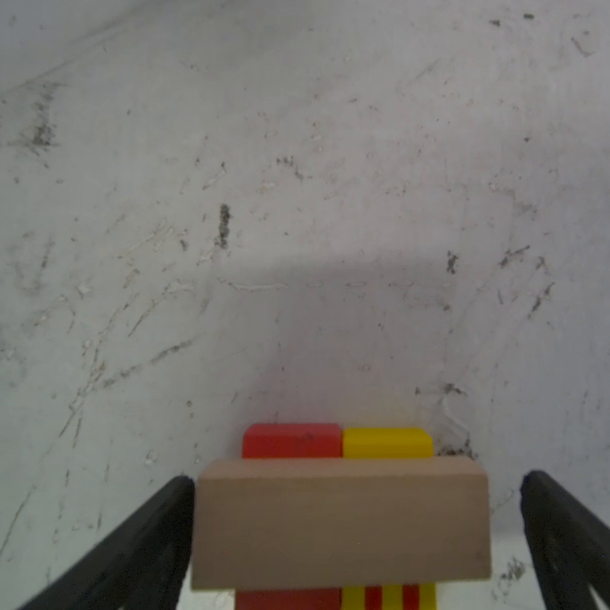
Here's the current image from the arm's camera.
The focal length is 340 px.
### If I tell a helper to swap the yellow block at <388, 443> with the red block at <290, 440>, in which direction would they carry the yellow block at <388, 443> across the image, right or left?
left

### To slide the red block at <290, 440> toward the yellow block at <388, 443>, which way should I push it, right or left, from the camera's view?
right

